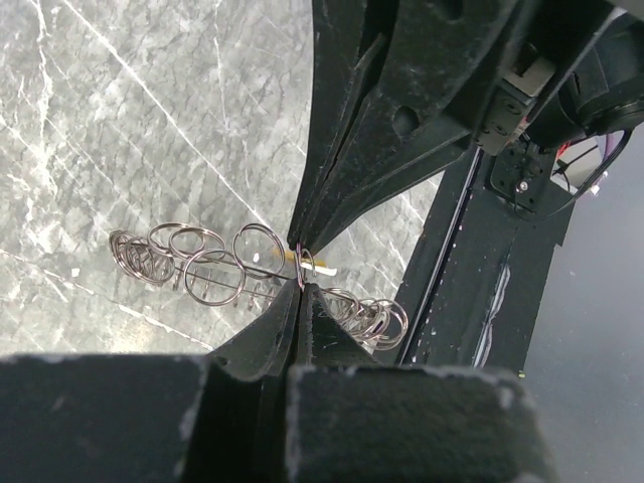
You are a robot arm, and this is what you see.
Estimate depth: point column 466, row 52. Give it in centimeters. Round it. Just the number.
8
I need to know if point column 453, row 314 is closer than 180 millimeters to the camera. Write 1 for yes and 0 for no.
0
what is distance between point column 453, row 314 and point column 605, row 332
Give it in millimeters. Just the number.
190
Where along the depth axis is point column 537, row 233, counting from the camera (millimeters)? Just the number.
426
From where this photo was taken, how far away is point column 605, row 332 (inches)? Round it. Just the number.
17
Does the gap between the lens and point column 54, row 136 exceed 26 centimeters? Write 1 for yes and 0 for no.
1
